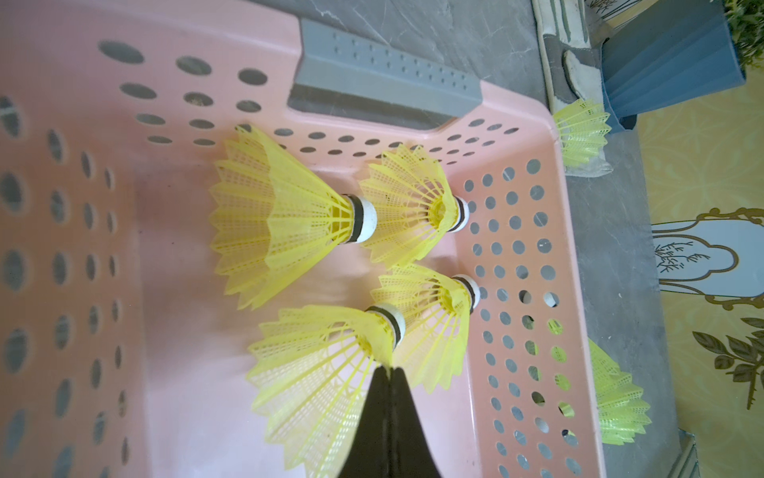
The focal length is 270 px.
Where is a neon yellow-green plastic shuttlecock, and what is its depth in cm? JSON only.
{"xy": [582, 118], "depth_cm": 26.6}
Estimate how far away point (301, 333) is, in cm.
13.3
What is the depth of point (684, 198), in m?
0.494
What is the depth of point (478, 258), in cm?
19.4
